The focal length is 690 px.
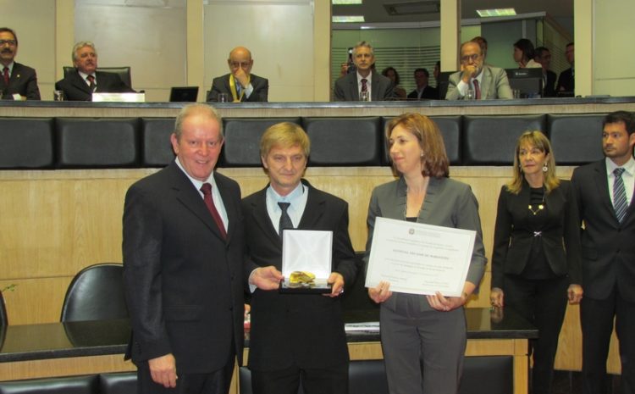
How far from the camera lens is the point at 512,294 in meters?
3.75

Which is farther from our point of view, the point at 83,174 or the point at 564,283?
the point at 83,174

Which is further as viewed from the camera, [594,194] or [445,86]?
[445,86]

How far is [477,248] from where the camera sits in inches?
100

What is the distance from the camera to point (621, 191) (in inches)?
147

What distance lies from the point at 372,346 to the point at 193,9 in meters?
7.50

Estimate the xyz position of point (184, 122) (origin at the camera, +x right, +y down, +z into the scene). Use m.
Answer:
(-0.45, -0.25, 2.31)

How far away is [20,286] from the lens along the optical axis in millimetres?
4461

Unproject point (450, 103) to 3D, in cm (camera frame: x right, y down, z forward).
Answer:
(90, -63, 470)

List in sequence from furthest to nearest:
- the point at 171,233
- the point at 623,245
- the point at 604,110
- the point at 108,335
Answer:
the point at 604,110
the point at 623,245
the point at 108,335
the point at 171,233

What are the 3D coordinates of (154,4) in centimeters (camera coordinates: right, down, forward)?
(-222, -262, 941)

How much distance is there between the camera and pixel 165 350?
2.17 meters

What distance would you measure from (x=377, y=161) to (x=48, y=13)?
6.27 metres

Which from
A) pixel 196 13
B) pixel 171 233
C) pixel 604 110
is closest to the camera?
pixel 171 233

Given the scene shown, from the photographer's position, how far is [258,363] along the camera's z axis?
249 centimetres

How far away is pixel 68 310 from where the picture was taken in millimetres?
3342

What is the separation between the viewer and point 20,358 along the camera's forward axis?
2615mm

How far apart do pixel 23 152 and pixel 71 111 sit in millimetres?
429

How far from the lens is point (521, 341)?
9.38 feet

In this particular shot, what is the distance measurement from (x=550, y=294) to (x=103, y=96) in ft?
10.8

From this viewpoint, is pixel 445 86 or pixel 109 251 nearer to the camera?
pixel 109 251

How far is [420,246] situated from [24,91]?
16.0ft

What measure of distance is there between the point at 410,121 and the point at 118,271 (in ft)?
5.67
